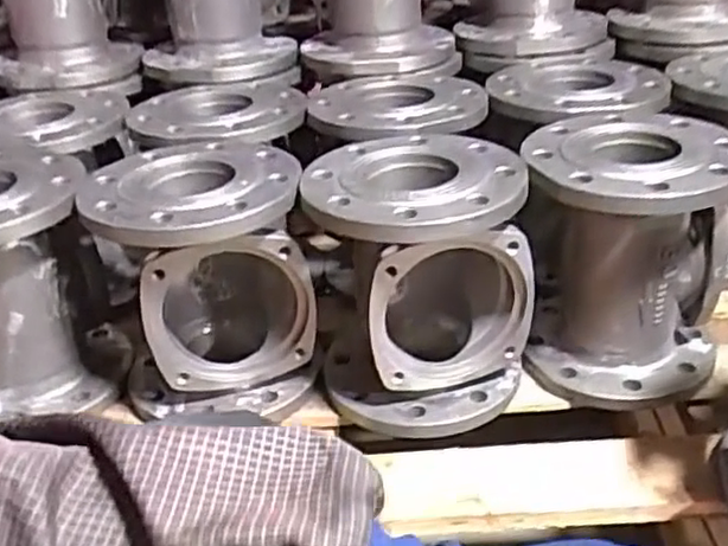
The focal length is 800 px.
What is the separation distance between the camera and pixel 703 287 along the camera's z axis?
736 mm

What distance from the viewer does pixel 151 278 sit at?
693 mm

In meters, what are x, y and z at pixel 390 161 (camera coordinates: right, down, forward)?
(0.024, -0.101, 0.735)

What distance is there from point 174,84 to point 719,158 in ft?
2.020

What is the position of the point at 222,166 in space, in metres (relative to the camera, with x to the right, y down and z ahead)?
(-0.131, -0.098, 0.752)

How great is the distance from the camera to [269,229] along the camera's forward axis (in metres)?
0.701

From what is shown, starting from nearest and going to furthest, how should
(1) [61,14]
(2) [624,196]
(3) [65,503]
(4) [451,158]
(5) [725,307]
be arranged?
1. (3) [65,503]
2. (2) [624,196]
3. (4) [451,158]
4. (5) [725,307]
5. (1) [61,14]

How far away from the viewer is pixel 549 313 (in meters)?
0.870

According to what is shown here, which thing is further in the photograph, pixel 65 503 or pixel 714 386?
pixel 714 386

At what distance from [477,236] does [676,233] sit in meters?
0.185

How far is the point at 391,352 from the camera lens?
0.710 meters

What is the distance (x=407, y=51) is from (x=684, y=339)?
18.32 inches

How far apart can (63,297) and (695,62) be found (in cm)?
70.8

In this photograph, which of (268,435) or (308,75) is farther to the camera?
(308,75)

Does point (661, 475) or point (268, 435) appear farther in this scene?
point (661, 475)

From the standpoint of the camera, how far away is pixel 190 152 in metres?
0.790

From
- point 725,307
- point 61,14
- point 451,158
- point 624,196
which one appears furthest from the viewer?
point 61,14

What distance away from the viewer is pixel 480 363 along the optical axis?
74.2 cm

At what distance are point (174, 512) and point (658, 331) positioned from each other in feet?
2.052

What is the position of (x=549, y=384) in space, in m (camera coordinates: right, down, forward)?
(0.181, 0.109, 0.771)

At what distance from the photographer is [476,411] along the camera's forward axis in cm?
72.8

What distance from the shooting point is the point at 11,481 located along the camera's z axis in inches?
9.51

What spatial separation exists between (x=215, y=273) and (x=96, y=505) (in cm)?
56.8
